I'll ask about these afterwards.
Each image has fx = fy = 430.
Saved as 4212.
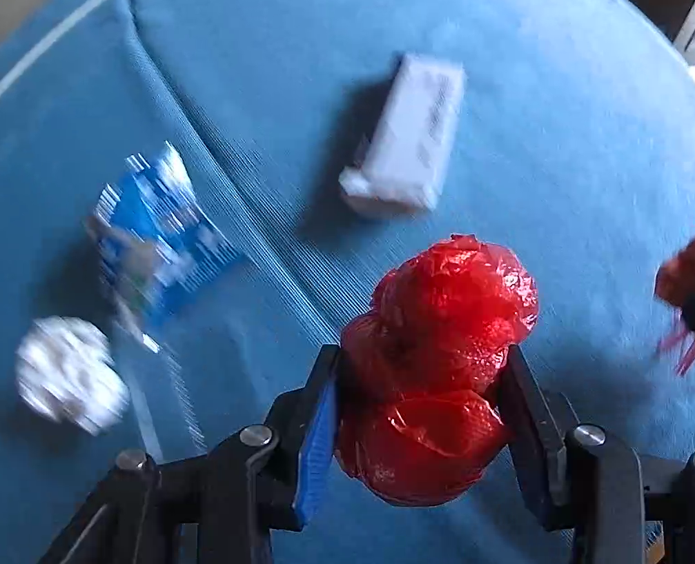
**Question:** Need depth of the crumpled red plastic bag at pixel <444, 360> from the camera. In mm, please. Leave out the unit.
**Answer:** 95

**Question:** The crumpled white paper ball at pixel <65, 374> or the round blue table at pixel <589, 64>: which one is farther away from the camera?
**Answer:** round blue table

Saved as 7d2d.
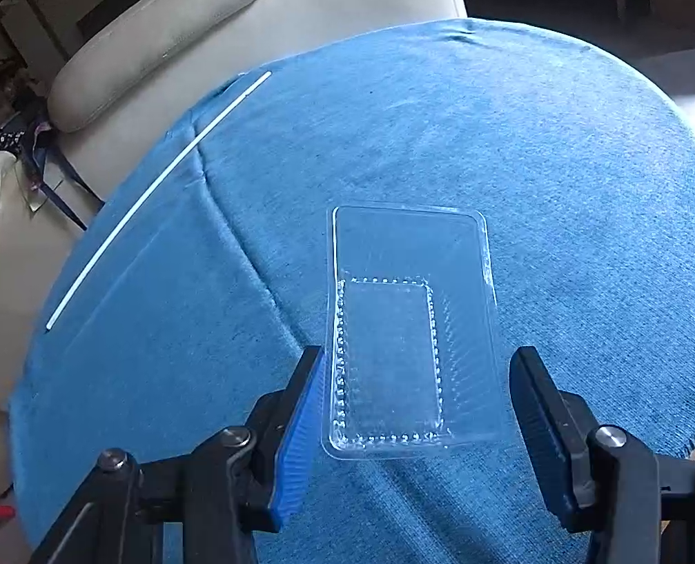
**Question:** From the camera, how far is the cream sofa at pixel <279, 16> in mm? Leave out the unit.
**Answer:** 682

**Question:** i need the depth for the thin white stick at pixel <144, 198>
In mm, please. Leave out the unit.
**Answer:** 598

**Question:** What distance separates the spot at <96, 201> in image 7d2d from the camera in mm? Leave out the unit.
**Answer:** 753

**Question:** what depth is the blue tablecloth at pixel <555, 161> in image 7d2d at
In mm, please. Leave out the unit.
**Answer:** 293

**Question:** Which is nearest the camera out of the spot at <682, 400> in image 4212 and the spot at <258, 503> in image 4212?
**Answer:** spot at <258, 503> in image 4212

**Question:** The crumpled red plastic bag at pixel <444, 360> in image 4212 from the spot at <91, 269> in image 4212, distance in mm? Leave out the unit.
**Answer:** 210

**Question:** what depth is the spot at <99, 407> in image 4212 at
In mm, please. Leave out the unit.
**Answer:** 157

